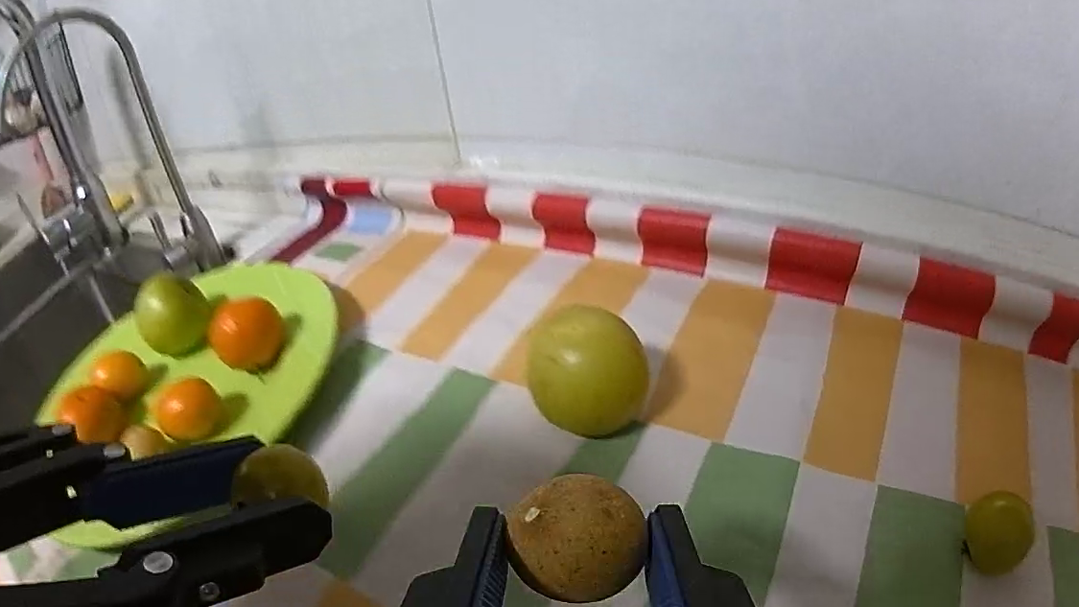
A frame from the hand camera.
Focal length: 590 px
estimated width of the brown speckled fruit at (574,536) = 2.7 cm.
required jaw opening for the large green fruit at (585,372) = 4.7 cm.
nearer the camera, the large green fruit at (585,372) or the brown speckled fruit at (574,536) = The brown speckled fruit.
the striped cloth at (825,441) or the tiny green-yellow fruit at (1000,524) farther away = The striped cloth.
